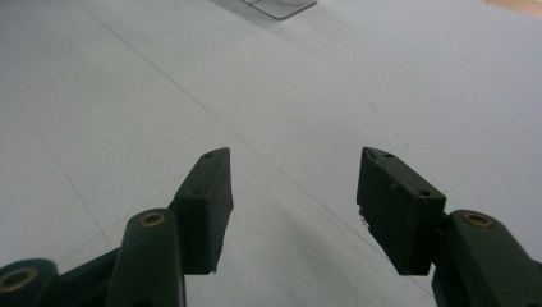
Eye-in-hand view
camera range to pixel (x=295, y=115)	7.6 in.
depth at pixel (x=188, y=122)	7.4 in.
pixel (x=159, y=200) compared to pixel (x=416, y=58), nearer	Pixel (x=159, y=200).
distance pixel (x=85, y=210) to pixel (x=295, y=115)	5.4 in.
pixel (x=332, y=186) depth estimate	6.3 in.
